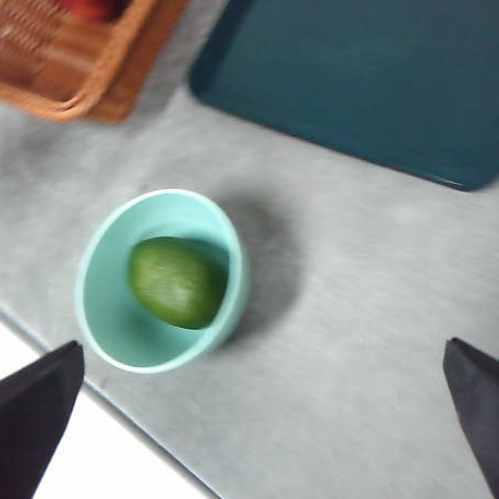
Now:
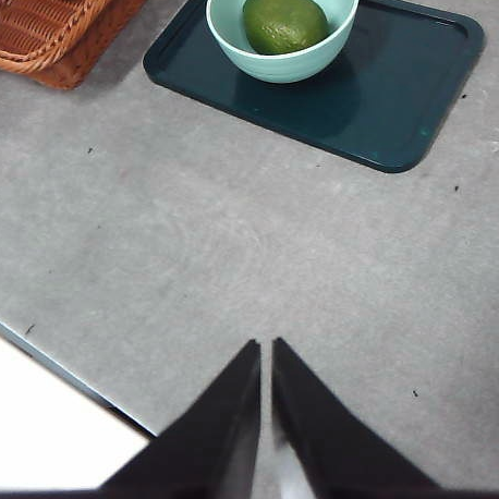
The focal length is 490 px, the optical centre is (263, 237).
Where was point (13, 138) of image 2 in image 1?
[74, 181]
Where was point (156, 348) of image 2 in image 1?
[220, 404]
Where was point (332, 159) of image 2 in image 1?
[398, 179]
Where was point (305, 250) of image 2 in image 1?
[370, 292]
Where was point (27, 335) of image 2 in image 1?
[104, 387]
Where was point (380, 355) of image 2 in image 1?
hidden
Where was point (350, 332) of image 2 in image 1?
[426, 392]
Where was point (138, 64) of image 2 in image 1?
[182, 85]
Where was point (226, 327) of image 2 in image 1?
[289, 383]
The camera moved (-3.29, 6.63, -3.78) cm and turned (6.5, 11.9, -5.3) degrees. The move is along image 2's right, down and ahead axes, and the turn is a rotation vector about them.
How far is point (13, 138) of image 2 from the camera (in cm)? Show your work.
Same point in image 1: (74, 181)
Lens distortion: small
With the camera's turn undone = (74, 181) rotated by (-6.5, -11.9, 5.3) degrees = (-48, 210)
Shift in y = 210 - 138 = 72 px
Pixels from centre = 210 - 237 = -27 px
Depth = (focal length · move down - pixels from centre · move ahead) / shift = (490 · 6.63 - (-27) · (-3.78)) / 72 = (3248.7 - 102.06) / 72 = 3146.64 / 72 = 43.7 cm
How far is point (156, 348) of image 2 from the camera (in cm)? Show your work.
Same point in image 1: (220, 404)
Lens distortion: small
With the camera's turn undone = (220, 404) rotated by (-6.5, -11.9, 5.3) degrees = (89, 468)
Shift in y = 468 - 348 = 120 px
Pixels from centre = 468 - 237 = 231 px
Depth = (focal length · move down - pixels from centre · move ahead) / shift = (490 · 6.63 - 231 · (-3.78)) / 120 = (3248.7 - (-873.18)) / 120 = 4121.88 / 120 = 34.3 cm
